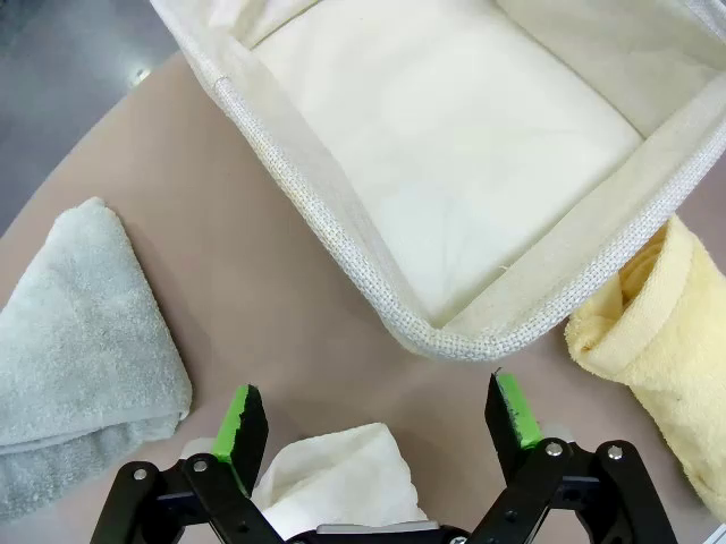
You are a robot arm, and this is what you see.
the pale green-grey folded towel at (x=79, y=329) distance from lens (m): 0.19
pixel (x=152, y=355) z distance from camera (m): 0.22
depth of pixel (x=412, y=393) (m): 0.24
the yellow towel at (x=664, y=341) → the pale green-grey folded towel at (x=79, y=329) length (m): 0.30
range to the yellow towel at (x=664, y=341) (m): 0.15
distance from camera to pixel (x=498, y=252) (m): 0.23
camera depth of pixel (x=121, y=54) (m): 1.43
